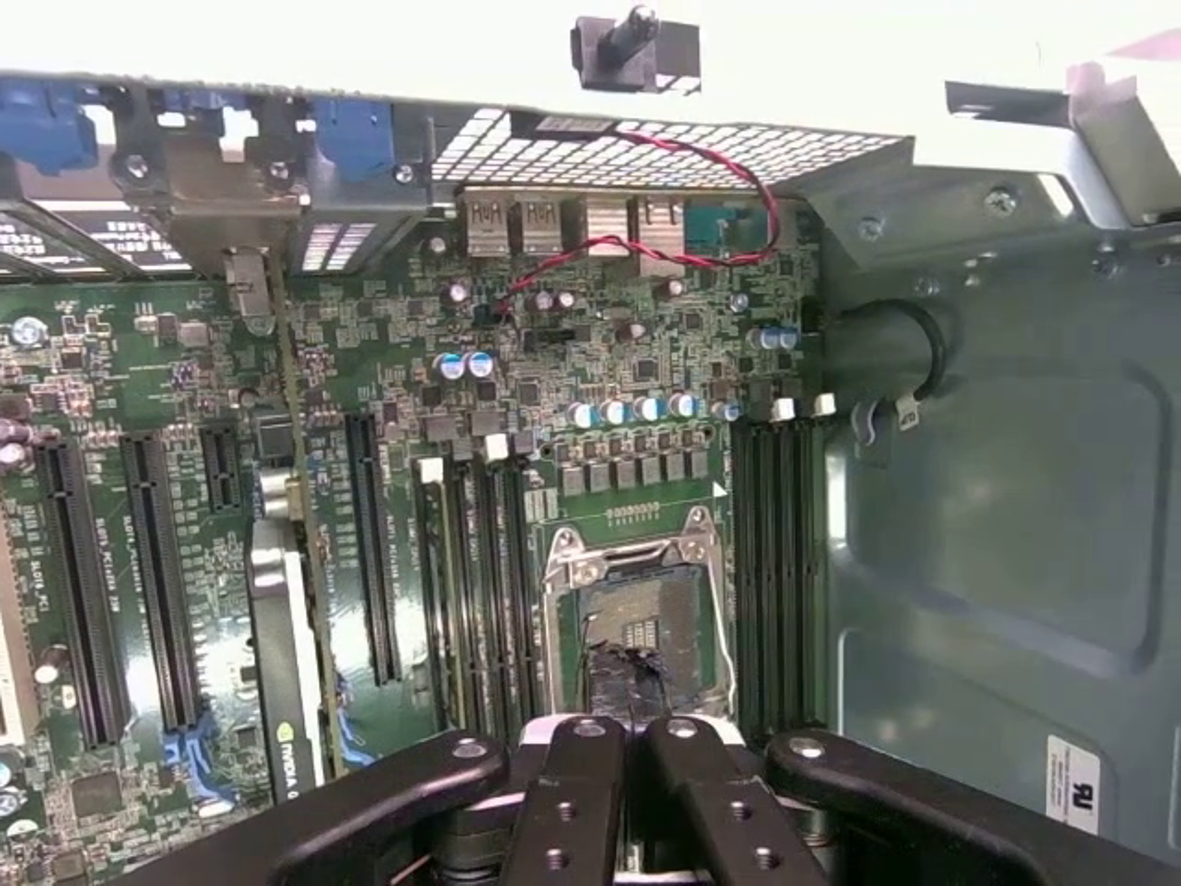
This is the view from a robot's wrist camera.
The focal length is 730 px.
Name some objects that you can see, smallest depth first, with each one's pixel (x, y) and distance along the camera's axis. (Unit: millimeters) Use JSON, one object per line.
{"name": "blue plastic latch", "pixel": [43, 124], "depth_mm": 98}
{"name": "blue plastic latch", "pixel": [355, 135], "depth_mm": 112}
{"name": "silver capacitor", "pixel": [52, 665], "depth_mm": 201}
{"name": "black memory slot", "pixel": [144, 454], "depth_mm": 207}
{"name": "black expansion slot", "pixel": [98, 669], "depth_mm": 209}
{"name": "black expansion slot", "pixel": [218, 442], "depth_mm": 214}
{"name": "black memory slot", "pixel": [369, 506], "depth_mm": 233}
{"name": "black memory slot", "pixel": [425, 502], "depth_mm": 241}
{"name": "green motherboard", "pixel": [497, 491], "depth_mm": 248}
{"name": "black memory slot", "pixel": [488, 523], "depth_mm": 249}
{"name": "black cable", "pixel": [921, 316], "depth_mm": 250}
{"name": "black memory slot", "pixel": [521, 600], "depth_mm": 258}
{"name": "black memory slot", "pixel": [742, 434], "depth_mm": 287}
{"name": "black memory slot", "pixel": [790, 586], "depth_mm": 306}

